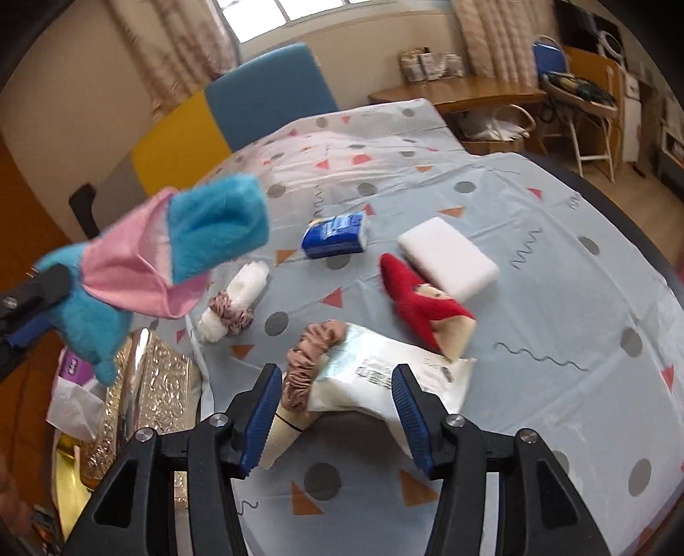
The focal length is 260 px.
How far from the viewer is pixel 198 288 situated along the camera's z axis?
102 millimetres

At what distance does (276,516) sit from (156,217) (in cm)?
21.7

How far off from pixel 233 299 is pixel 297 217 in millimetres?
150

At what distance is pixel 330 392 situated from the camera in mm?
160

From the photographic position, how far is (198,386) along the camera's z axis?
0.824ft

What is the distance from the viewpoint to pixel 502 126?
579 millimetres

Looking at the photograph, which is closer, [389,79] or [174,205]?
[174,205]

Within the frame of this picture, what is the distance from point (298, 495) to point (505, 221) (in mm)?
337

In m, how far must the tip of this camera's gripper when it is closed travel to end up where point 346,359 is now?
0.043

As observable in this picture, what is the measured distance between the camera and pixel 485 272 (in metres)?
0.202

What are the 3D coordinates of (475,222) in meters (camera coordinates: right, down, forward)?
(0.160, -0.088, 0.261)

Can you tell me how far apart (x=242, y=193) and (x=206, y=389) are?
234 millimetres

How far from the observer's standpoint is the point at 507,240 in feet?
0.755

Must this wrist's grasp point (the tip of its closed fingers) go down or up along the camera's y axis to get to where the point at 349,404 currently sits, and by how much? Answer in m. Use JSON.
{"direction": "down", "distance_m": 0.028}

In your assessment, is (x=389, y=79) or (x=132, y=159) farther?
(x=389, y=79)

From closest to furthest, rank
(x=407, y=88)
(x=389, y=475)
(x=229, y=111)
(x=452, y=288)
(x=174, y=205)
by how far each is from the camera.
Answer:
(x=174, y=205) < (x=389, y=475) < (x=452, y=288) < (x=229, y=111) < (x=407, y=88)

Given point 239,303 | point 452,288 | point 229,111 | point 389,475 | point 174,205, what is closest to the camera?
point 174,205

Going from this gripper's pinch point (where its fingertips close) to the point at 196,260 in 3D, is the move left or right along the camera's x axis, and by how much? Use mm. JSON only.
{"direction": "left", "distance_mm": 55}

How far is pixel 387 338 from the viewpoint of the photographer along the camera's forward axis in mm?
183

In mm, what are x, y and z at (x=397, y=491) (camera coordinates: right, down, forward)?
(42, 131, 141)

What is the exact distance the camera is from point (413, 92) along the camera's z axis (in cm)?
67.2

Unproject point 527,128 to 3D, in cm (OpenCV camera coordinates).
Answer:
(63.8, -56.7, 55.8)

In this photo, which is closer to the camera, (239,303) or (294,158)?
(239,303)

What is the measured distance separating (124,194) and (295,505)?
1.151m

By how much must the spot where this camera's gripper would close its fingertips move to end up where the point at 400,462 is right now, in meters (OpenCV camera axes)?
(0.044, 0.077, 0.025)

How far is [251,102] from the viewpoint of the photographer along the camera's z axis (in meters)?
0.632

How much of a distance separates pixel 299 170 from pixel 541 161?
0.404 metres
